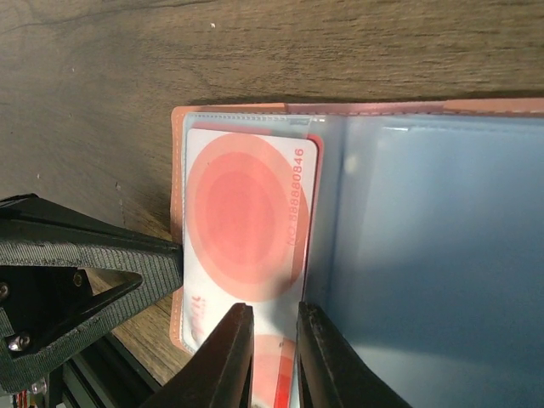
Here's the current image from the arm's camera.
fingers to the card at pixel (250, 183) forward along the tool axis: 0.9 in
TCP lateral offset to the card: left: 0.3 in
Cam-frame TCP up/down to face the card: up
